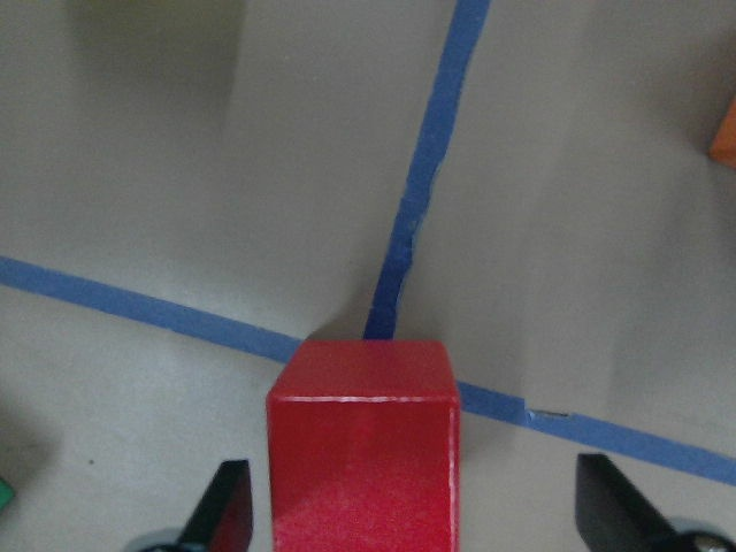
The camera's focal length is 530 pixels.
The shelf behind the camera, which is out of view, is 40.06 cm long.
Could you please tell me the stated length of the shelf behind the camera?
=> 40.06 cm
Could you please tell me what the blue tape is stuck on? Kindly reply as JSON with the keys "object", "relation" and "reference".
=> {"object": "blue tape", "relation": "on", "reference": "grey surface"}
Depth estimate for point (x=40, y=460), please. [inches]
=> 7.8 in
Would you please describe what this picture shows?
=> A close view from a gripper camera shows a red block between two dark gripper fingers, above a pale surface marked with strips of blue tape.
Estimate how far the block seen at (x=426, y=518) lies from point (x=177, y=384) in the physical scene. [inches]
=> 4.0 in
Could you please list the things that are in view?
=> There are a red block, strips of blue tape, two dark gripper fingers, part of an orange object, part of a green object and a pale grey surface.
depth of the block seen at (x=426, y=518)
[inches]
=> 5.4 in
